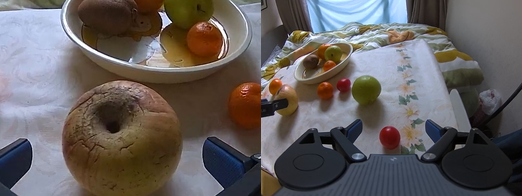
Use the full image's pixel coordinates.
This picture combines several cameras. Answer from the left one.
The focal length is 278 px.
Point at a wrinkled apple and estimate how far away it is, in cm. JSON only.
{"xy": [121, 140], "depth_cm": 13.7}
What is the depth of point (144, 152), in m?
0.134
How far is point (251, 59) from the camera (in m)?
0.274
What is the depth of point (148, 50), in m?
0.273
